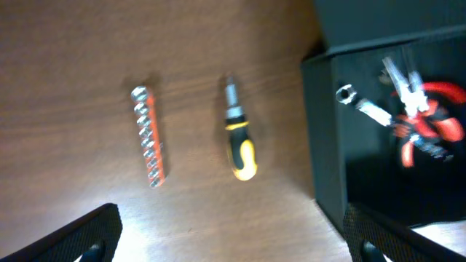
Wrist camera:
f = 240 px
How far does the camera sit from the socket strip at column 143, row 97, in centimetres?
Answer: about 26.2 cm
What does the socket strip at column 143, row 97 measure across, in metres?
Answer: about 0.021 m
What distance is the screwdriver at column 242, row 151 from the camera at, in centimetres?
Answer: about 26.5 cm
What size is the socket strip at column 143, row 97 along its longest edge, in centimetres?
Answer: about 12.2 cm
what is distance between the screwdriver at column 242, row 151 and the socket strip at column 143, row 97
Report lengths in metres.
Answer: about 0.125 m
